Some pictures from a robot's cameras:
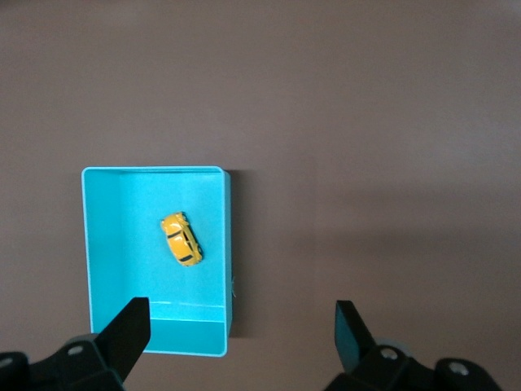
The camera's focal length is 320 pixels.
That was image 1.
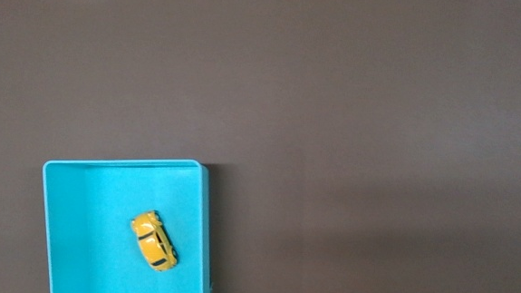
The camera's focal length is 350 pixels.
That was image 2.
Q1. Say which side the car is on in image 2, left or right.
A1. left

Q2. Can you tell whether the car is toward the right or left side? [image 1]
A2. left

